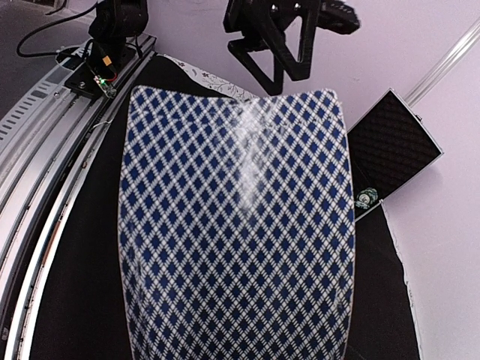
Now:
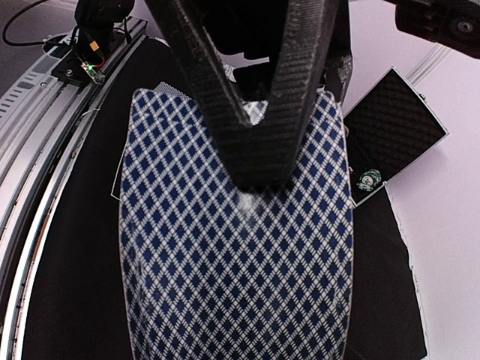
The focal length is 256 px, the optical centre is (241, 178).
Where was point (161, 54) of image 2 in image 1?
[169, 71]
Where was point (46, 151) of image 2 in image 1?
[59, 160]
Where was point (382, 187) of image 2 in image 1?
[379, 205]
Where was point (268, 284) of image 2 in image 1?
moved
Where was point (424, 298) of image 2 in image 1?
[418, 312]
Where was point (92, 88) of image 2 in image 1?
[103, 102]
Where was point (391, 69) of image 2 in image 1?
[389, 91]
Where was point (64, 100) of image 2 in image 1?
[76, 111]
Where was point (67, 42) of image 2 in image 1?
[80, 54]
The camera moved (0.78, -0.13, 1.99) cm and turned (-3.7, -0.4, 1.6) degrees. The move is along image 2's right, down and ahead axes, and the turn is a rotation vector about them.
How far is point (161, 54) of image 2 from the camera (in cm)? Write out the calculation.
In image 1: (169, 71)
Lens distortion: too large to triangulate
Estimated depth ≈ 44.0 cm
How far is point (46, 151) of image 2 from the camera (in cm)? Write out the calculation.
In image 1: (59, 160)
Lens distortion: too large to triangulate
Estimated depth ≈ 25.5 cm
